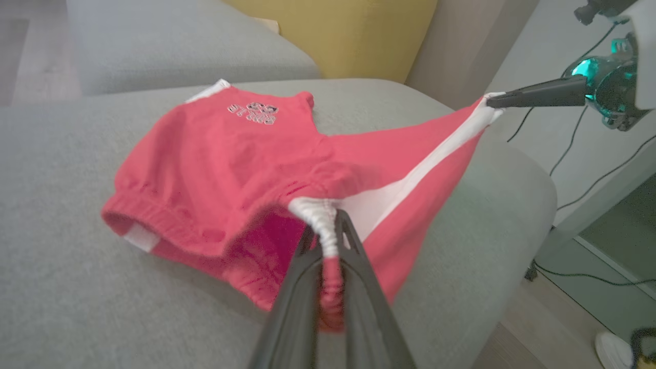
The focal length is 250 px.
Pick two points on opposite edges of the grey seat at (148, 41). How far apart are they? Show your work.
Real size ~ 51.9 cm
Edge pixels: (74, 47), (273, 33)
Size in pixels = sqrt((273 - 74)**2 + (47 - 33)**2) = 199 px
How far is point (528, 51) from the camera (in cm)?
82.9
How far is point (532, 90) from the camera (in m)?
0.235
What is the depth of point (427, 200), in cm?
17.2
